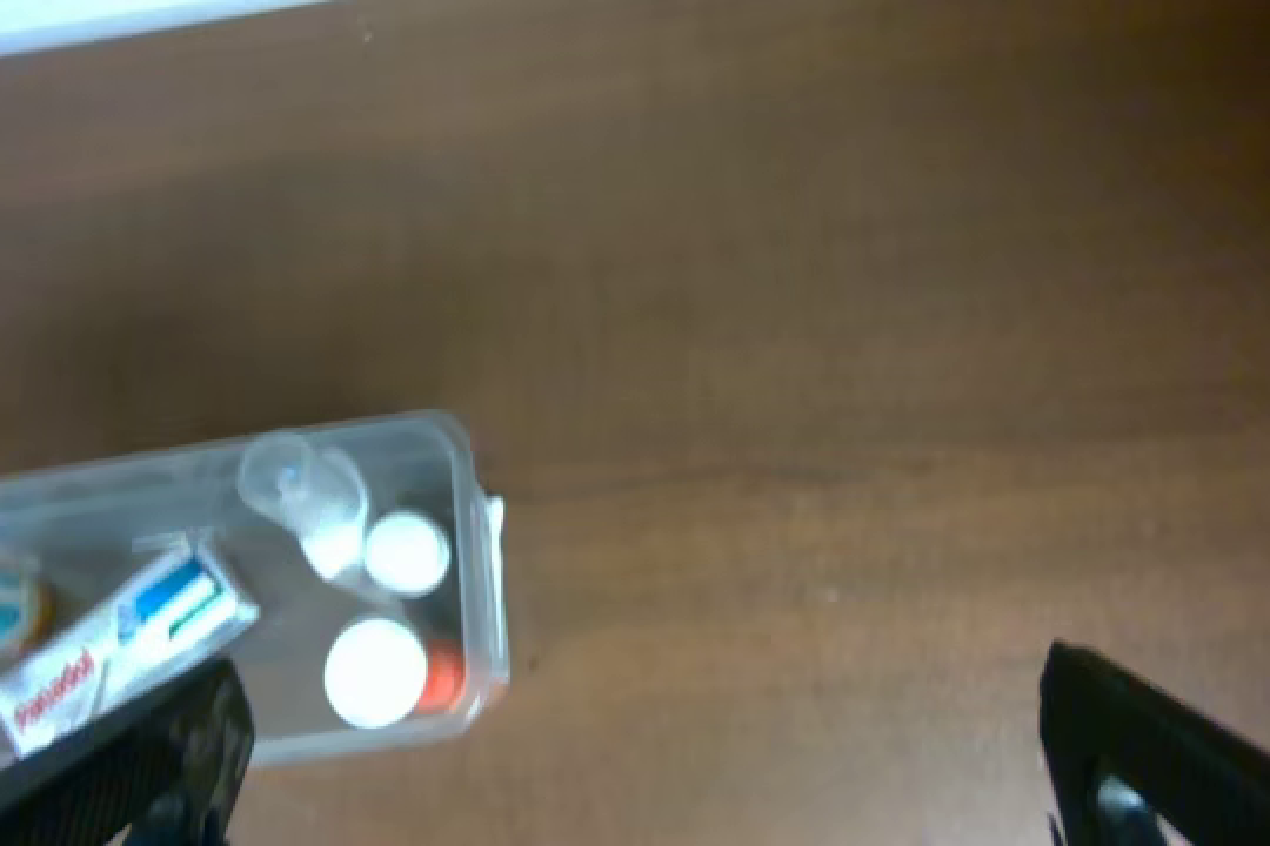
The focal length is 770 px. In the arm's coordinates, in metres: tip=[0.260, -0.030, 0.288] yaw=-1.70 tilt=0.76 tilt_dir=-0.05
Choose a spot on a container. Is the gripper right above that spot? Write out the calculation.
Container: at (64, 525)
Where the gripper would land: (664, 686)
Error right in the image ≈ -0.304 m
Error up in the image ≈ 0.075 m
Image right, in the arm's axes = (cos(yaw), sin(yaw)) = (cos(-1.70), sin(-1.70)) = (-0.129, -0.992)
Image up, in the arm's axes = (-sin(yaw), cos(yaw)) = (0.992, -0.129)
Move = error right × image right + error up × image up = -0.304 × (-0.129, -0.992) + 0.075 × (0.992, -0.129) = (0.114, 0.292) m
Target = tip + move = (0.260, -0.030) + (0.114, 0.292) = (0.374, 0.262) m
Distance to move = √(0.114² + 0.292²) = 0.313 m
Lined up (within 0.02 m)? 0.313 ≥ 0.02, so no
